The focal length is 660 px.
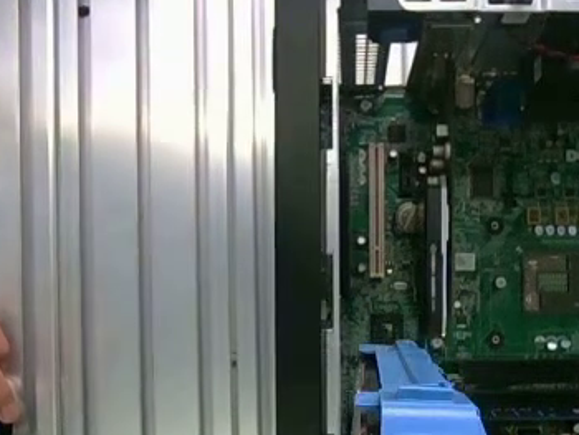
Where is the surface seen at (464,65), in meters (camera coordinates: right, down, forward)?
(0.101, -0.087, 0.379)

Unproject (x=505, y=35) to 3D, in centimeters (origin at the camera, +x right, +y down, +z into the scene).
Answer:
(10.0, -8.4, 30.4)

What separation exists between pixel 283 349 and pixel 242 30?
27.5cm

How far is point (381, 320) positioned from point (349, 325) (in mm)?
21

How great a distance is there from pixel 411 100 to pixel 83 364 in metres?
0.284

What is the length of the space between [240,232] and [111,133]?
4.41 inches

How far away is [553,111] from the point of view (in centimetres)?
35.9

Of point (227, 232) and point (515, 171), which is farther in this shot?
point (227, 232)

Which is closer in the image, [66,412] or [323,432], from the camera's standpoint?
[323,432]

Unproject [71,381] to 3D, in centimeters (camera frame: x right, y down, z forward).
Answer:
(-14.7, 11.2, 45.7)

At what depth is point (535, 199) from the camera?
420mm

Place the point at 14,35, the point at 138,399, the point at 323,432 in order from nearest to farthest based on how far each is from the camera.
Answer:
the point at 323,432, the point at 138,399, the point at 14,35

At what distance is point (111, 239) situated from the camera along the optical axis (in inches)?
18.35

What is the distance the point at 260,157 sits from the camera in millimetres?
462

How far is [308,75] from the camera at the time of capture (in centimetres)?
28.2

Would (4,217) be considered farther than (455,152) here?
Yes

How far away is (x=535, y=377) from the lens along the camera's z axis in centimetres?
39.9

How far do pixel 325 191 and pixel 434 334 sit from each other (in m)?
0.123

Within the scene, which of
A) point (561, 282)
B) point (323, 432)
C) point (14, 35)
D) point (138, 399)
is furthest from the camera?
point (14, 35)

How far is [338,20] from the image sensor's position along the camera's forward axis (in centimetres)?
30.6

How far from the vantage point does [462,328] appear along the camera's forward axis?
415 millimetres

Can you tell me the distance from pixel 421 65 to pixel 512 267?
14.2 centimetres

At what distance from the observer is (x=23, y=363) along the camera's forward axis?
1.516 ft
